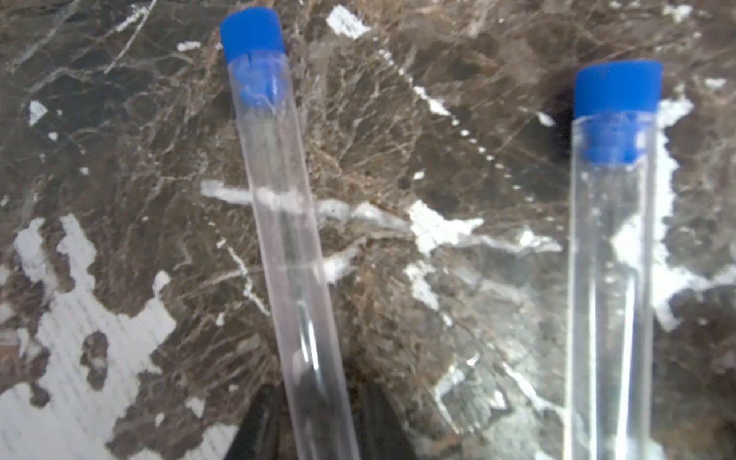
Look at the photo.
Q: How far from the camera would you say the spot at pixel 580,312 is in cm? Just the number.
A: 10.3
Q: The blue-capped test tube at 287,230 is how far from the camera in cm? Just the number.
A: 9.8
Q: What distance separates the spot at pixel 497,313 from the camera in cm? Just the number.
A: 10.3
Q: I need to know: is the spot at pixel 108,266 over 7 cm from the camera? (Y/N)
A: Y
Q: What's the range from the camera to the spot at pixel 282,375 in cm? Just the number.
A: 10.3
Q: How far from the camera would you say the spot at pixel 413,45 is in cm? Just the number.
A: 10.0
